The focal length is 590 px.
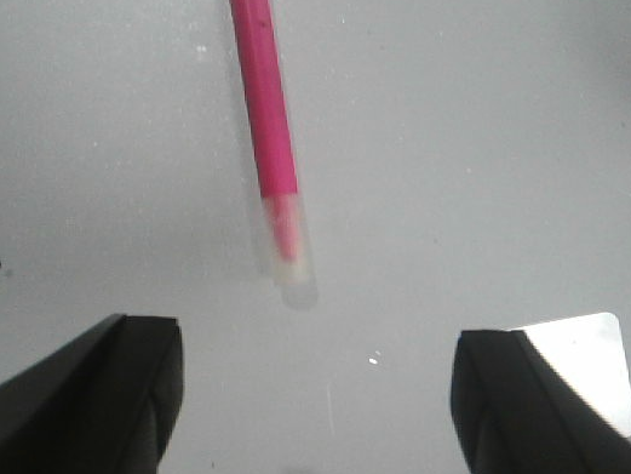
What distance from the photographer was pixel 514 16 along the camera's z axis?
0.249m

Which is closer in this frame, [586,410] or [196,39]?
[586,410]

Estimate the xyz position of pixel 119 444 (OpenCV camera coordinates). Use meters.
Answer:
(-0.026, 0.027, 0.080)

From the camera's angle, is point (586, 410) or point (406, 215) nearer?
point (586, 410)

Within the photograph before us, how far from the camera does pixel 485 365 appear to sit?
98 millimetres

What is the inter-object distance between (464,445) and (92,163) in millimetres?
195

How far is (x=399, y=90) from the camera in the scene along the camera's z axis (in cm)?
24.8

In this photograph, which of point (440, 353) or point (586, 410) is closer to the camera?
point (586, 410)

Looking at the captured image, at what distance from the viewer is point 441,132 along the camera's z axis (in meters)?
0.248

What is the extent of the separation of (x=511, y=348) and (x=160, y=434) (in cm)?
6.1

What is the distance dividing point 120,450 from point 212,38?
201mm

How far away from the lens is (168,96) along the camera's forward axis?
9.69 inches

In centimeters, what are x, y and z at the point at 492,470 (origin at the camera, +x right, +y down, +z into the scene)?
(2.6, 3.4, 8.7)

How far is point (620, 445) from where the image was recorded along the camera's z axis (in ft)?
0.260

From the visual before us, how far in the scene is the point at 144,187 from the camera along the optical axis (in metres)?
0.245

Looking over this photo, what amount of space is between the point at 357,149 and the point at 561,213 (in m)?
0.090

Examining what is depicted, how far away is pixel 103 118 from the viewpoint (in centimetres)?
24.5

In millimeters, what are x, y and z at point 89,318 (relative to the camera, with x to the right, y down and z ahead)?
(-91, 33, 244)

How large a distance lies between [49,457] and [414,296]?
0.608 feet

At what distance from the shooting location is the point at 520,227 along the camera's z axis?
24.8cm

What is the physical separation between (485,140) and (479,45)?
0.040 m
